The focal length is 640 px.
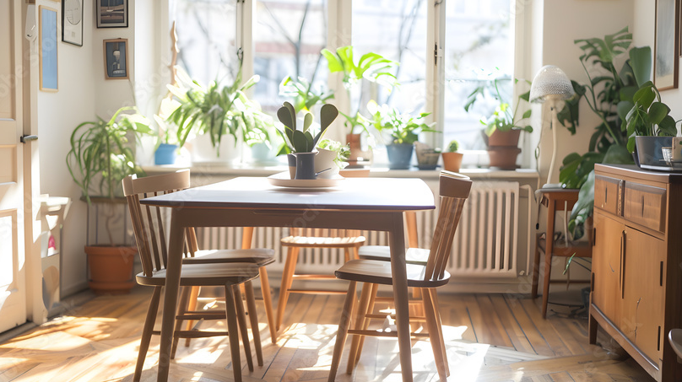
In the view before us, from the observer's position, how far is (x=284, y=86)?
168 inches

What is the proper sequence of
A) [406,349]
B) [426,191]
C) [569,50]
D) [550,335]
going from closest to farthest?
[406,349]
[426,191]
[550,335]
[569,50]

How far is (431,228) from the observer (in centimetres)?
410

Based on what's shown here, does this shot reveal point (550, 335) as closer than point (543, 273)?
Yes

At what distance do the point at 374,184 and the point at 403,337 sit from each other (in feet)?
2.98

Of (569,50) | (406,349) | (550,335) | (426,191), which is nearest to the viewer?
(406,349)

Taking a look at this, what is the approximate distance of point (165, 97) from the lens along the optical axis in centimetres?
452

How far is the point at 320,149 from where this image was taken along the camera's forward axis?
2705mm

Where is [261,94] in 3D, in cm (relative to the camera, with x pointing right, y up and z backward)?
(-56, 67, -450)

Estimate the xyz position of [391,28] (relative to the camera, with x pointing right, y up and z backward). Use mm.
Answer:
(344, 1113, -4377)

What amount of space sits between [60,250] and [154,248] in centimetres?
158

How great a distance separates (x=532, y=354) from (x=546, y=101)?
5.59 ft

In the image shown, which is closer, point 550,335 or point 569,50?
point 550,335

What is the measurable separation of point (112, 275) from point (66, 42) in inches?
58.1

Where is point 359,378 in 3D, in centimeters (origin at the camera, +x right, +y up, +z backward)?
(8, -76, -259)

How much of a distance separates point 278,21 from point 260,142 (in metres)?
0.86

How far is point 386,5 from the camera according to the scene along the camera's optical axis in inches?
172

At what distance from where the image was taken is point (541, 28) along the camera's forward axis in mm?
3995

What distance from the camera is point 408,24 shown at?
437 centimetres

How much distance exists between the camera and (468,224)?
407 centimetres

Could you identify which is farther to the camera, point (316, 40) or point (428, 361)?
point (316, 40)

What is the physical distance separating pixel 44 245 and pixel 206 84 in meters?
1.61

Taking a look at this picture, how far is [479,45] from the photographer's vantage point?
170 inches
